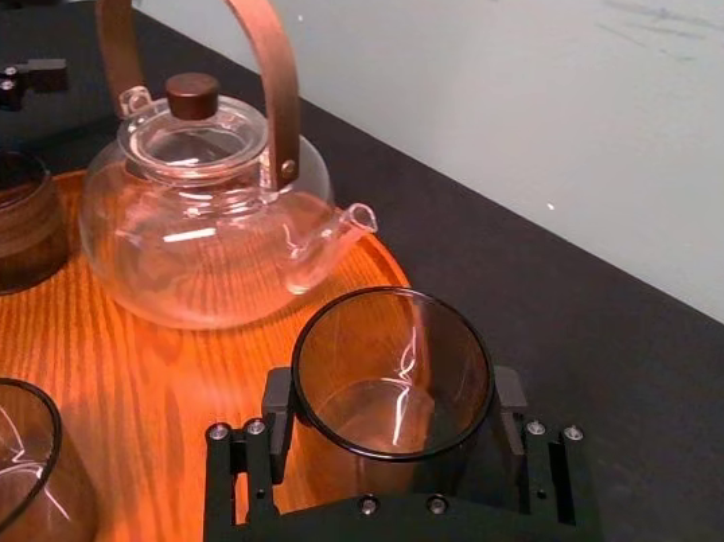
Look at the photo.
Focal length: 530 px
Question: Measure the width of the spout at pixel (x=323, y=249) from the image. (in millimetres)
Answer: Roughly 20 millimetres

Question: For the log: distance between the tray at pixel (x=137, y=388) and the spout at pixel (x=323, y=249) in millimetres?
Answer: Roughly 116 millimetres

